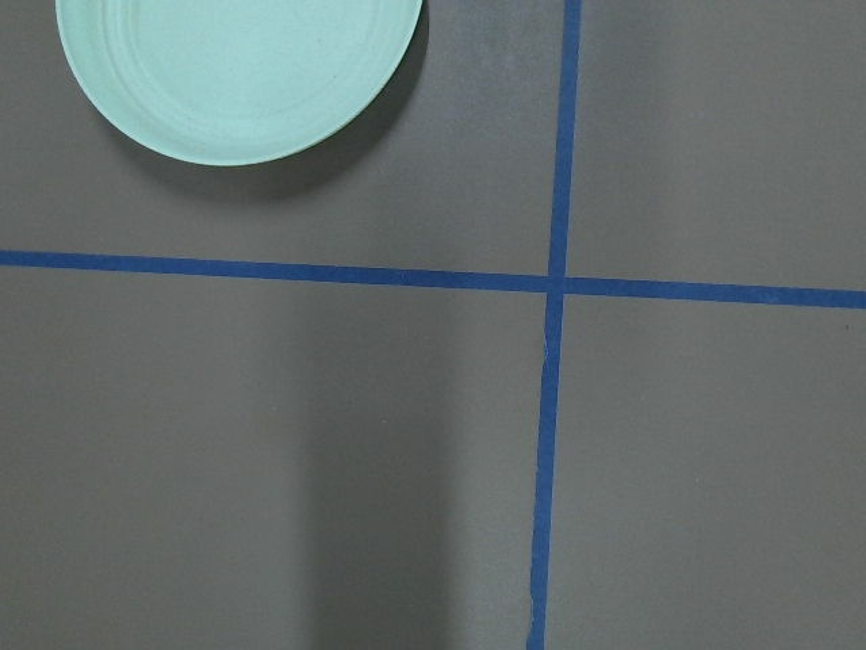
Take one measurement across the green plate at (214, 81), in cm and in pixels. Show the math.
Real span: about 18.8 cm
Edges: (79, 82), (386, 82)
Apparent span = 386 - 79 = 307 px
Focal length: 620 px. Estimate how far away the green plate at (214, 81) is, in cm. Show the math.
Distance = focal length * real span / apparent span = 620 * 18.8 / 307 = 38.0 cm
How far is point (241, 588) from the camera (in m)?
0.391
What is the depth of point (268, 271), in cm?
39.5
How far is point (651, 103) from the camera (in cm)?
37.4
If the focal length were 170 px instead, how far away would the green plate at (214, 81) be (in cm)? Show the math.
Distance = focal length * real span / apparent span = 170 * 18.8 / 307 = 10.4 cm
